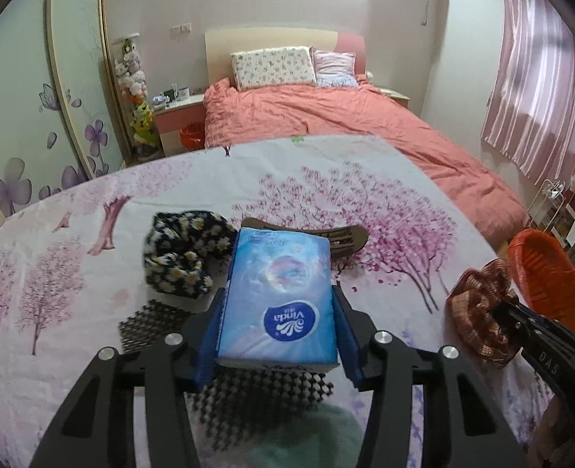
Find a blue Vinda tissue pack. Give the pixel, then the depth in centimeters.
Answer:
[277,293], 10.7 centimeters

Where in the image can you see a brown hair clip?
(343, 234)

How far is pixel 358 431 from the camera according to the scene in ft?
0.323

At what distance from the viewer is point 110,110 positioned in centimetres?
135.3

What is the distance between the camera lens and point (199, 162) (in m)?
0.303

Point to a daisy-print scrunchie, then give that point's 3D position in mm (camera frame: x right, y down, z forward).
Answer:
(180,251), at (-70, 11, 145)

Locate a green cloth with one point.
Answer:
[304, 444]

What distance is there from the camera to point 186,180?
27.3 centimetres

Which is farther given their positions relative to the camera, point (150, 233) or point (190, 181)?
point (190, 181)

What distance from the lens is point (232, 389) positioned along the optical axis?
0.110 meters

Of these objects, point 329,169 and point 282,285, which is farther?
point 329,169

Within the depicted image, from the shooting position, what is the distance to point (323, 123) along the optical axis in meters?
1.097

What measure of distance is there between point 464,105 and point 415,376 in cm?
299.1

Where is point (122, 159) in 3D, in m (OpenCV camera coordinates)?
(-1.431, -0.655, 1.637)

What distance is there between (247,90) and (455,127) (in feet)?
7.603

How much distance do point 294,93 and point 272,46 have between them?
0.581m

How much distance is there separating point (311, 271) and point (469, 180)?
1.091 metres

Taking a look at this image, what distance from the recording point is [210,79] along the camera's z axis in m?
1.588

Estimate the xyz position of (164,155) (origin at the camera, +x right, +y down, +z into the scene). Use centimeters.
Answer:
(-102.9, -66.0, 173.0)

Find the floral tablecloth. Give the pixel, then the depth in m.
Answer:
(88, 254), 0.186 m

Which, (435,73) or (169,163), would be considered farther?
(435,73)

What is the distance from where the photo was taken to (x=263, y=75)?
1.529 meters
